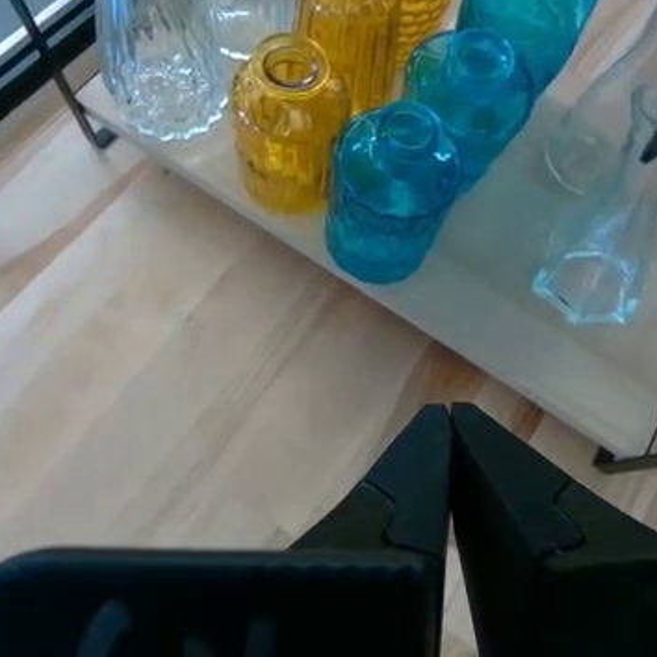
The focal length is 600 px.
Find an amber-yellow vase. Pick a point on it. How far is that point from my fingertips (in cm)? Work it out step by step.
Where the fingertips would meet: at (455, 433), depth ≈ 11.0 cm
Amber-yellow vase: at (290, 99), depth ≈ 27.5 cm
Forward = object depth − fingertip depth = 27.5 − 11.0 = 16.5 cm
Right of the fingertips ≈ -6.0 cm
Down from the fingertips ≈ -12.4 cm
Total distance = √(forward² + right² + down²) = √(16.5² + (-6.0)² + (-12.4)²) = 21.5 cm
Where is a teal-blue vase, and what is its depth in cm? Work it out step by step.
Location: (398, 164)
Edges: (334, 185), (452, 200)
Size in the image = √((452 − 334)² + (200 − 185)²) = 119 px
Actual size ≈ 5.6 cm
Depth = focal length × actual size / size in the image = 600 × 5.6 / 119 = 28.2 cm
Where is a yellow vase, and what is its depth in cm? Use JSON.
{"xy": [347, 17], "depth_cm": 29.9}
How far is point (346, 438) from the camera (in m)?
0.370
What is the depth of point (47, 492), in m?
0.334
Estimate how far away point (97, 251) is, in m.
0.380
